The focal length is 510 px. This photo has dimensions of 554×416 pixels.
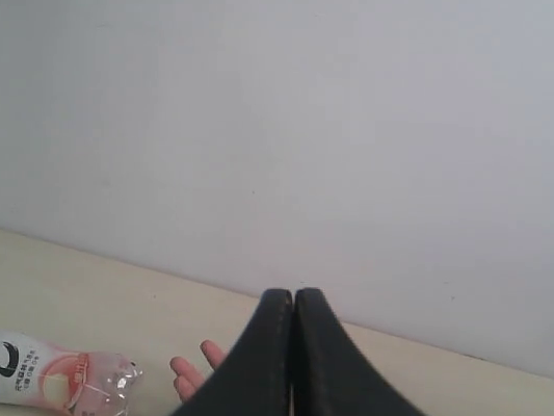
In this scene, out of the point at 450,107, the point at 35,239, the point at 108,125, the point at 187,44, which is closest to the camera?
the point at 450,107

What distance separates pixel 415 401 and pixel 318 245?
23.5cm

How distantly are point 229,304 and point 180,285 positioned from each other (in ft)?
0.283

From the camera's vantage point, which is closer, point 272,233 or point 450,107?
point 450,107

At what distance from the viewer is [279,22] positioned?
0.642 meters

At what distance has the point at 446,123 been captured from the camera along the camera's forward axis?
62.9 cm

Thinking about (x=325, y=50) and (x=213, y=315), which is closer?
(x=325, y=50)

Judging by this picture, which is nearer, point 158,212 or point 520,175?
point 520,175

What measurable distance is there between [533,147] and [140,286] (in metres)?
0.571

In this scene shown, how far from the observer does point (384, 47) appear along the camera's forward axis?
2.024 feet

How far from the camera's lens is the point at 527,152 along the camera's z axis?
614 mm

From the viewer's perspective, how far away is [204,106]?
0.711m

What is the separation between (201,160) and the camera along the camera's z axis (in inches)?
29.19

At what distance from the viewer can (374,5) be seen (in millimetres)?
604

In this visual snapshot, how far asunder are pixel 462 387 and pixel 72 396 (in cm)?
46.0

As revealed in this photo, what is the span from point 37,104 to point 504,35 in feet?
2.158

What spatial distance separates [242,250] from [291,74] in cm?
27.3

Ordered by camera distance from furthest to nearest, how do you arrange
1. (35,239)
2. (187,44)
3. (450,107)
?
(35,239)
(187,44)
(450,107)

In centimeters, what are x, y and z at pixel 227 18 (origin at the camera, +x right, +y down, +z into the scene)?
(-6.5, -24.6, 65.8)

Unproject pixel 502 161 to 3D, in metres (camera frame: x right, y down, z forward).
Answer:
(0.278, -0.057, 0.626)

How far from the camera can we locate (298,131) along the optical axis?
0.685 metres

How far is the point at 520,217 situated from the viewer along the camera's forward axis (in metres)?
0.645

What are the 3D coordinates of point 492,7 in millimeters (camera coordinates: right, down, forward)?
(244, -227, 571)
